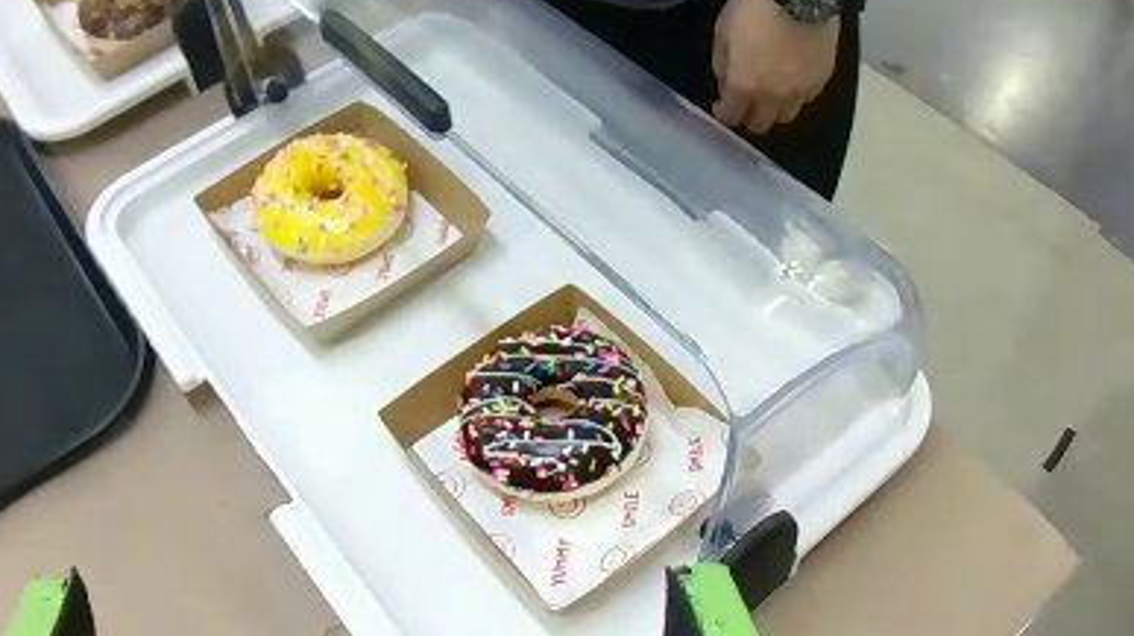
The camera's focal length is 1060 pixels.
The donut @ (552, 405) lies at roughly 20.4 in from the camera.
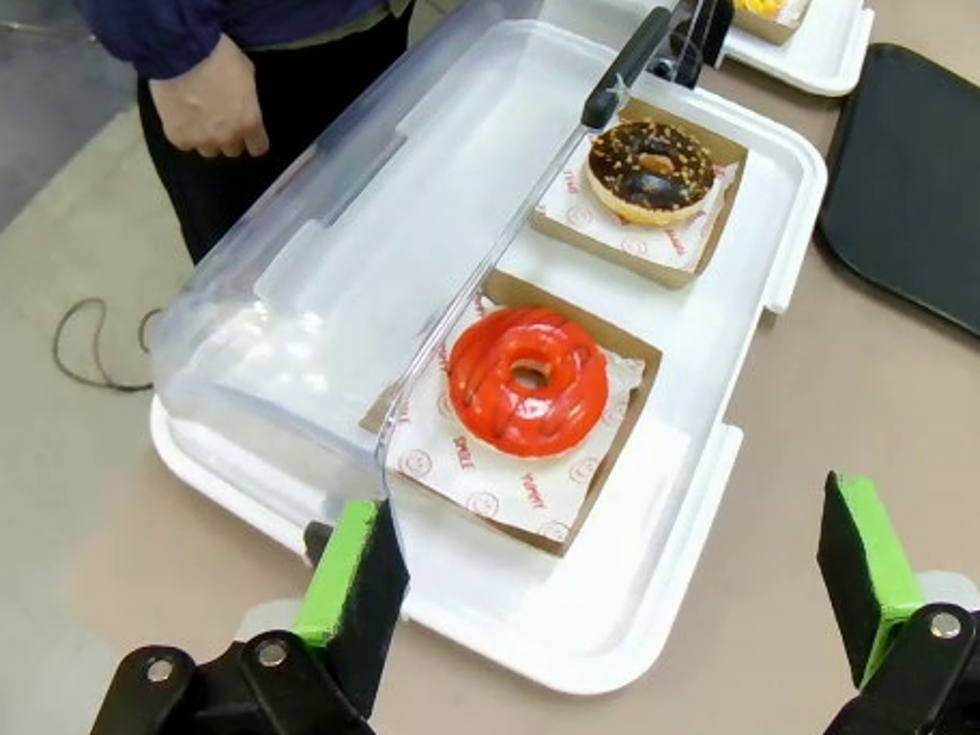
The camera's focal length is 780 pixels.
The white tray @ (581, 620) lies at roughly 15.2 in from the camera.
